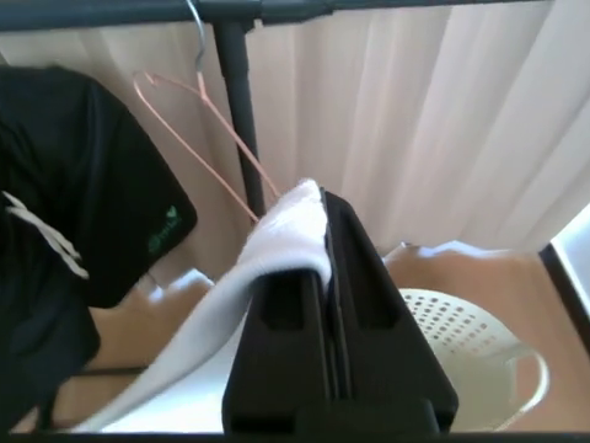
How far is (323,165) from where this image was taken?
1021 millimetres

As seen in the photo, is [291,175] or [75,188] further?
[291,175]

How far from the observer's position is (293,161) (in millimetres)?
1008

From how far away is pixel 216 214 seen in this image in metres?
1.167

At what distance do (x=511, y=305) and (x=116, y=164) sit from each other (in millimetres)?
1363

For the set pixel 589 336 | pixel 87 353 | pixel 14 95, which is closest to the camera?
pixel 14 95

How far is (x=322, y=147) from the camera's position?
96.2 cm

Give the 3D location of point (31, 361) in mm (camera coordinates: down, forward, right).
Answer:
(218, 607, -412)

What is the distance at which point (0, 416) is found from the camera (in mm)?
595

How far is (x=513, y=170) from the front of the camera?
3.536 feet

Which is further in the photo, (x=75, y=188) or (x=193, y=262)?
(x=193, y=262)

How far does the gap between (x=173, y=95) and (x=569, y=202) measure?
1.178 m

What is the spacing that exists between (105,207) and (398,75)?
0.586 m

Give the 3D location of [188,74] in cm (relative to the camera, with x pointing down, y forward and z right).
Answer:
(-28.6, 77.0, -20.7)

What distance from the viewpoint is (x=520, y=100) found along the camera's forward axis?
85.9cm

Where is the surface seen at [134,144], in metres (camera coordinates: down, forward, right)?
(-0.109, 0.561, -0.228)

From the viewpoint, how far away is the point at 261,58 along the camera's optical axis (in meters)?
0.736

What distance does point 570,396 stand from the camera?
3.963 ft

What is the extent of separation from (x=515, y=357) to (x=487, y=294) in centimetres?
46.9

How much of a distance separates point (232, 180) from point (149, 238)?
1.342ft

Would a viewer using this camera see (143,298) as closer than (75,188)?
No

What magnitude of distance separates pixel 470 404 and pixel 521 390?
159 millimetres

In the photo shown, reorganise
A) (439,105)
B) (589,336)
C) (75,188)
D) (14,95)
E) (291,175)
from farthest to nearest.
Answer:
(589,336)
(291,175)
(439,105)
(75,188)
(14,95)
